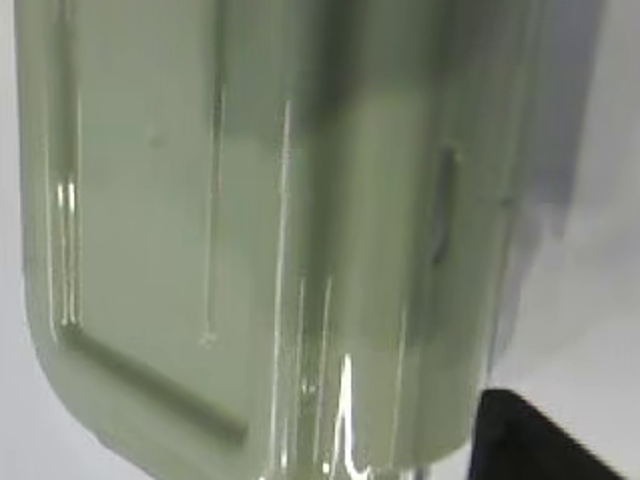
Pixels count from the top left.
I need to know: is the point at (x=426, y=75) nearer the camera than the point at (x=175, y=468) is? Reply YES or NO.
Answer: YES
So how far away from us is the point at (x=25, y=462) in this picture in centimetres?
Answer: 34.6 centimetres
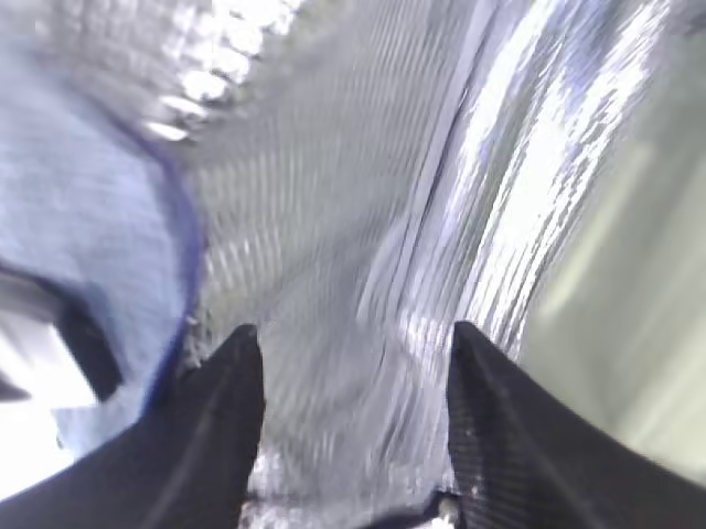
I need to know: is the point at (x=513, y=513) nearer the camera than the point at (x=610, y=399) is? Reply YES or NO.
Answer: YES
So how far away from us is the point at (x=138, y=428) in this picture in centimetres?
Answer: 7.8 centimetres
